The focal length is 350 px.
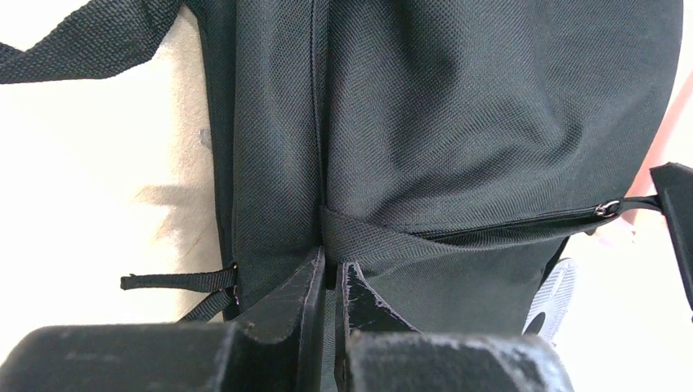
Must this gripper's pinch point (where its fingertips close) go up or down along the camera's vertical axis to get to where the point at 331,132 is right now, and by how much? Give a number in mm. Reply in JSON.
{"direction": "up", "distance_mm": 49}

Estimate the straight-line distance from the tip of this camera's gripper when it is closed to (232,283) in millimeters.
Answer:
52

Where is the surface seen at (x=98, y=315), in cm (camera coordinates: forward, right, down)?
(17.6, -12.8, 6.0)

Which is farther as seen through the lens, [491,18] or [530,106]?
[530,106]

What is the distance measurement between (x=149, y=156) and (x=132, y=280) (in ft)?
0.205

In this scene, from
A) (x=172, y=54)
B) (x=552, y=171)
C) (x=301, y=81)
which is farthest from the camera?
(x=552, y=171)

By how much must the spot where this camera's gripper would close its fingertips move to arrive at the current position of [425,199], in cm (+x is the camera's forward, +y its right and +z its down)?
(0.2, 3.9, -2.3)

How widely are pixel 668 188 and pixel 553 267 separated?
0.168 m

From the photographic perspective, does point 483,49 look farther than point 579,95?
No

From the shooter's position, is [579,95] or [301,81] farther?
[579,95]

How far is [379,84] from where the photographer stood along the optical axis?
134 mm

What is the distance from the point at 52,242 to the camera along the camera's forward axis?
0.155 m

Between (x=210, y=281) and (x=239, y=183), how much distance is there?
57mm

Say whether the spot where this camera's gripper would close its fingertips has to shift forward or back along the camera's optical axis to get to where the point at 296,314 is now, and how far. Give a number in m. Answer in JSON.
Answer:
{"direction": "back", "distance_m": 0.069}

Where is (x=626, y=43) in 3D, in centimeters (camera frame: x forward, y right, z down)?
(19.0, 15.0, -8.4)

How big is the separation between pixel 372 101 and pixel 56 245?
153 mm

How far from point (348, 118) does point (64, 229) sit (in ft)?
0.448

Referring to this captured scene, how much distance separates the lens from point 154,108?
15.7 cm

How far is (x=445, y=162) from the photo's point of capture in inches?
5.90

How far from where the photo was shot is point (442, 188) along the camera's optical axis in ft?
0.503

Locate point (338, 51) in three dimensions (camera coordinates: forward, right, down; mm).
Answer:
(127, -4, -52)

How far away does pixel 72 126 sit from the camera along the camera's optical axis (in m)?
0.144

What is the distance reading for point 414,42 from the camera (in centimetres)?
12.8

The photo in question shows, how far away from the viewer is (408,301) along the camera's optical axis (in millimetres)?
207

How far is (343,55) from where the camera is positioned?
127 millimetres

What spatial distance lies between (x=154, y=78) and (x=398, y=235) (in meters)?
0.124

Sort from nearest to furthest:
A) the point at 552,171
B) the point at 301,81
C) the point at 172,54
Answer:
the point at 301,81
the point at 172,54
the point at 552,171
